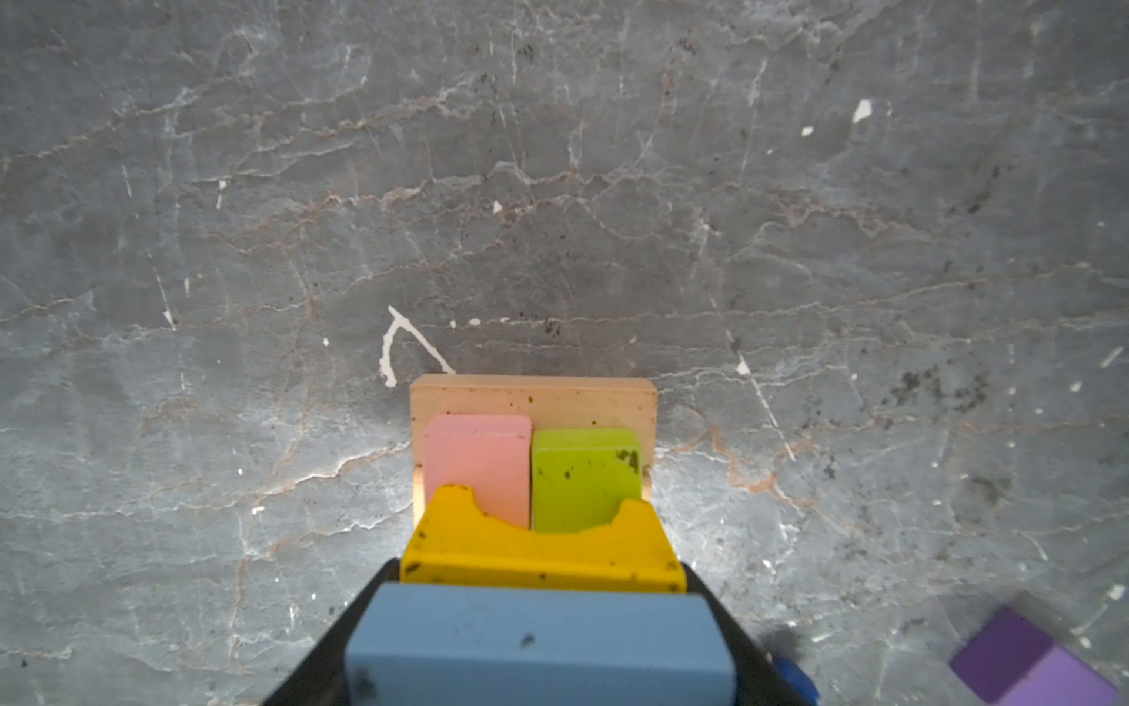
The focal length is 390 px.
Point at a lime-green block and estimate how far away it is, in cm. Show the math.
Pixel: (585, 462)
Endpoints: (532, 481), (640, 478)
Size in the image = √((640 - 532)² + (481 - 478)²) = 108 px
Actual size ≈ 2.9 cm
Depth = focal length · actual size / size in the image = 390 · 2.9 / 108 = 10.5 cm
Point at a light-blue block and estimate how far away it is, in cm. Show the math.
Pixel: (468, 645)
Endpoints: (348, 644), (725, 644)
Size in the image = 725 - 348 = 377 px
Actual size ≈ 6.0 cm
Depth = focal length · actual size / size in the image = 390 · 6.0 / 377 = 6.2 cm
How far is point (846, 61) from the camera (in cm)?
11.5
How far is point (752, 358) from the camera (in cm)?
12.9
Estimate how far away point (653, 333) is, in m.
0.129
